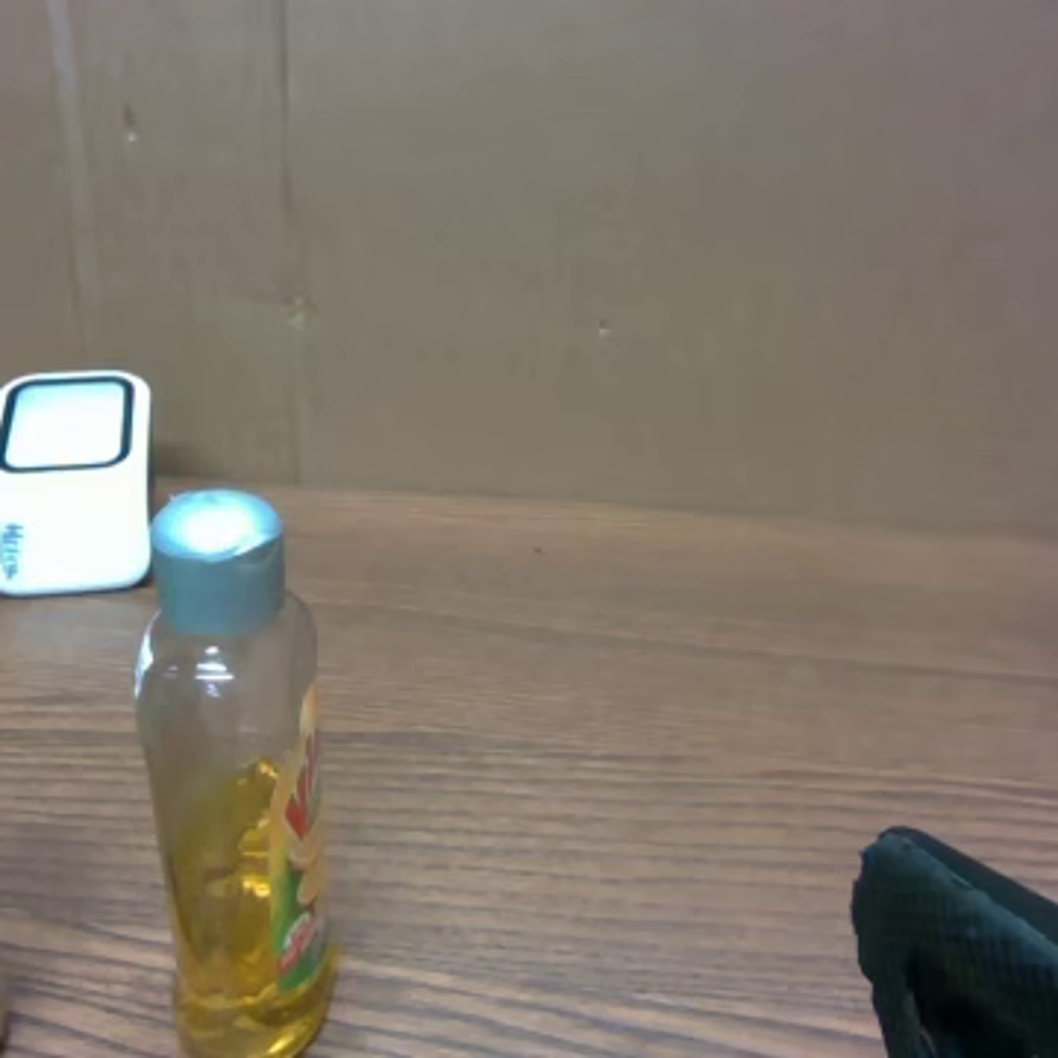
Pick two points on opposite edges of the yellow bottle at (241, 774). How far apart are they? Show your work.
True size ≈ 4.2 cm
Edge pixels: (150, 779), (317, 770)
Size in pixels = sqrt((317 - 150)^2 + (779 - 770)^2) = 167 px
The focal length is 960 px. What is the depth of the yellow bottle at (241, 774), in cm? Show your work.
Depth = focal length * true size / size in pixels = 960 * 4.2 / 167 = 24.1 cm
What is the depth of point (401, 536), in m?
0.584
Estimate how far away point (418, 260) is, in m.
0.584
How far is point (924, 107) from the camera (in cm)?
50.5
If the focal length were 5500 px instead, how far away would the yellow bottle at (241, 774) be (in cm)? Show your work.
Depth = focal length * true size / size in pixels = 5500 * 4.2 / 167 = 138.3 cm
